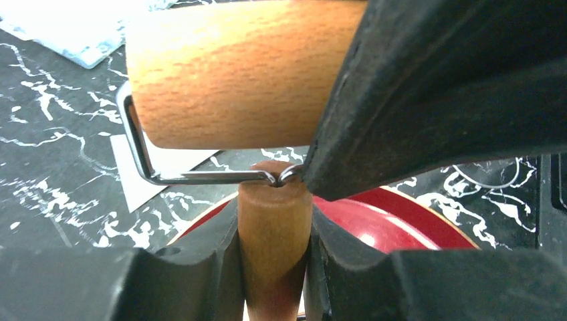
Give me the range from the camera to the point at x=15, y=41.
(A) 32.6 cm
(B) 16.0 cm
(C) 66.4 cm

A

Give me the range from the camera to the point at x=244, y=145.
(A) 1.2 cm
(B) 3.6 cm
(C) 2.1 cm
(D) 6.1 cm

D

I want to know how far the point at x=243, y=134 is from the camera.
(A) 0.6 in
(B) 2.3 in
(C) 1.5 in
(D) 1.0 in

B

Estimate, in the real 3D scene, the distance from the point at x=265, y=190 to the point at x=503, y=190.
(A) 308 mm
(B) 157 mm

A

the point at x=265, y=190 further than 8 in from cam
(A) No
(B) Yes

A

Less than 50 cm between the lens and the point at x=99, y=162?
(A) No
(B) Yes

B

